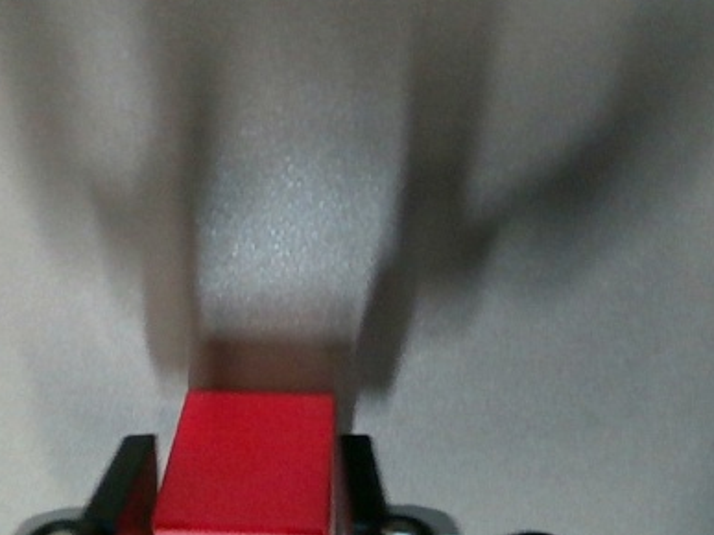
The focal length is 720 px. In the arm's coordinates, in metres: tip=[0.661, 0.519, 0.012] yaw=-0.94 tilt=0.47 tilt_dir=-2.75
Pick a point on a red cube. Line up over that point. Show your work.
Red cube: at (249, 487)
Where the gripper would land: (247, 471)
Offset right in the picture ≈ 0.004 m
Offset up in the picture ≈ 0.017 m (measured parallel to the ground, though from here the point appears below the landing spot)
Picture right, in the arm's axes = (cos(yaw), sin(yaw)) = (cos(-0.94), sin(-0.94)) = (0.590, -0.808)
Picture up, in the arm's axes = (-sin(yaw), cos(yaw)) = (0.808, 0.590)
Move = offset right * picture right + offset up * picture up = 0.004 * (0.590, -0.808) + 0.017 * (0.808, 0.590) = (0.016, 0.007) m
New position = tip + move = (0.661, 0.519) + (0.016, 0.007) = (0.677, 0.526) m
Distance to move = sqrt(0.016^2 + 0.007^2) = 0.017 m
Lined up before moving (within 0.02 m)? 0.017 < 0.02, so yes
